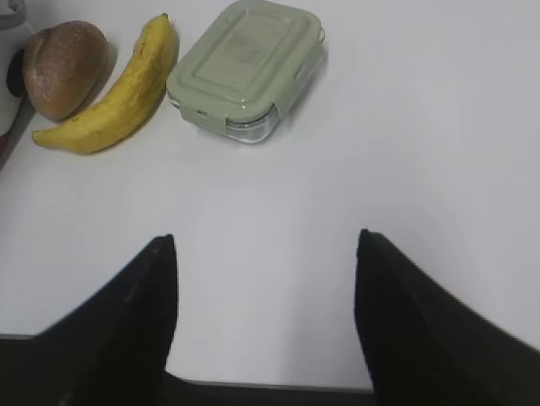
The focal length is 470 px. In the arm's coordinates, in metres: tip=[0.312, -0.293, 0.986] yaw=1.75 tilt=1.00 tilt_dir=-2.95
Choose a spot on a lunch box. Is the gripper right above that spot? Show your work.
Lunch box: at (246, 53)
Where the gripper would land: (270, 391)
Error right in the image ≈ -0.015 m
Error up in the image ≈ 0.260 m
Image right, in the arm's axes = (cos(yaw), sin(yaw)) = (cos(1.75), sin(1.75)) = (-0.178, 0.984)
Image up, in the arm's axes = (-sin(yaw), cos(yaw)) = (-0.984, -0.178)
Move = error right · image right + error up · image up = -0.015 · (-0.178, 0.984) + 0.260 · (-0.984, -0.178) = (-0.253, -0.061) m
Goal = tip + move = (0.312, -0.293) + (-0.253, -0.061) = (0.059, -0.354) m
Length of the move = √((-0.253)² + (-0.061)²) = 0.260 m
Lined up (within 0.02 m)? 0.260 ≥ 0.02, so no
